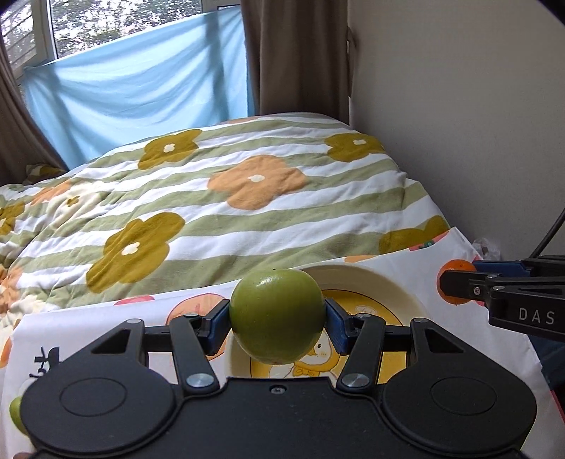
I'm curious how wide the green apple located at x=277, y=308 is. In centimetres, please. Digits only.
4.8
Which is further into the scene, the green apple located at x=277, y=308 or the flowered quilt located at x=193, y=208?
flowered quilt
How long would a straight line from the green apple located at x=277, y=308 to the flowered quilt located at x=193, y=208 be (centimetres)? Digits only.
62.9
